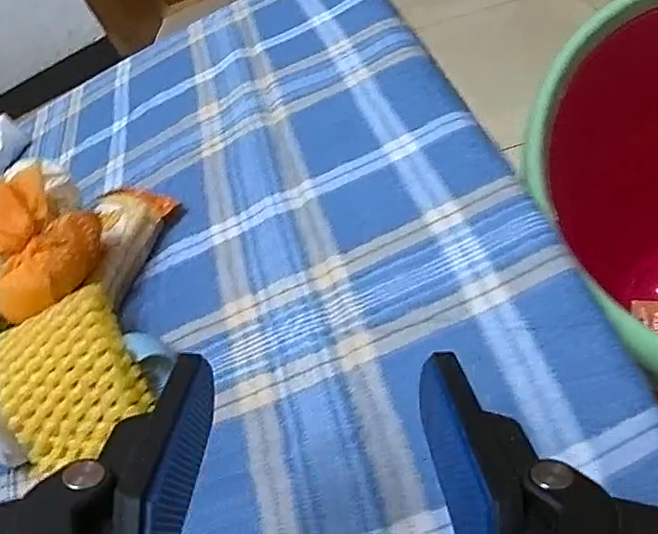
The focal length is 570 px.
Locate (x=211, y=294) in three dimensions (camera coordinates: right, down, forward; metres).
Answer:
(-0.048, 0.012, 0.232)

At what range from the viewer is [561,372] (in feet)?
0.516

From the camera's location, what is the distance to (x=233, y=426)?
0.190m

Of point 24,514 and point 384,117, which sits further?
point 384,117

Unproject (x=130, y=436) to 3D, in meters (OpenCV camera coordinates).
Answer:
(-0.033, 0.029, 0.090)

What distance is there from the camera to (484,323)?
17.8 centimetres

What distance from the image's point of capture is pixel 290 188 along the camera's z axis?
9.94 inches

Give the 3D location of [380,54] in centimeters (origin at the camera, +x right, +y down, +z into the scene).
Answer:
(2.8, -11.3, 28.9)

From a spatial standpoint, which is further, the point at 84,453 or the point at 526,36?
the point at 526,36

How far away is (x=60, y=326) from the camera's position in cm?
20.4

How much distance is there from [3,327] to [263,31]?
0.825ft

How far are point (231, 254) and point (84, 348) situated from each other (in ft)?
0.245

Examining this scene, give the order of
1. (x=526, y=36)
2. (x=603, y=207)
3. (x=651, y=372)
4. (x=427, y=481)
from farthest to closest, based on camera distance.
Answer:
(x=526, y=36)
(x=603, y=207)
(x=651, y=372)
(x=427, y=481)

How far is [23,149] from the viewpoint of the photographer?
1.336 feet

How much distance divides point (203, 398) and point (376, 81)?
0.687 ft

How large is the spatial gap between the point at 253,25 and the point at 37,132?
7.91 inches

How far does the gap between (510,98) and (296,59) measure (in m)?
0.846

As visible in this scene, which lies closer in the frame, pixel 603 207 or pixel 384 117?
pixel 384 117

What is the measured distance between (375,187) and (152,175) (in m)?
0.138

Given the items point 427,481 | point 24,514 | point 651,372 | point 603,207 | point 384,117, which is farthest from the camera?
point 603,207

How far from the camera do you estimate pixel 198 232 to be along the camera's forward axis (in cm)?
25.8

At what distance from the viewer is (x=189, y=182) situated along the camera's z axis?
286 millimetres

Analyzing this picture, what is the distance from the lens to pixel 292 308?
211 mm
